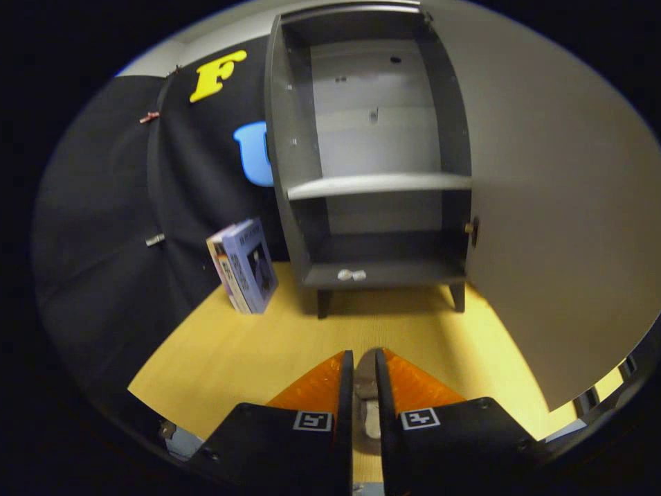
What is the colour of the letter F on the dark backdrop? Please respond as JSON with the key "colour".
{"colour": "yellow"}
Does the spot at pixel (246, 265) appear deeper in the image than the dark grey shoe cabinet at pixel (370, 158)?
no
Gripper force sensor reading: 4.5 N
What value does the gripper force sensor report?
The gripper force sensor reports 4.5 N.
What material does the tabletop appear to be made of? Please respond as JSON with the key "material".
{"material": "wood"}
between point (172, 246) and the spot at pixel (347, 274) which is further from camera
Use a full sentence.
Comparing the spot at pixel (347, 274) and point (172, 246), the more distant object is point (172, 246).
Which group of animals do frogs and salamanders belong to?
Amphibians
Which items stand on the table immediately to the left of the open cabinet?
Upright books or book-like cases
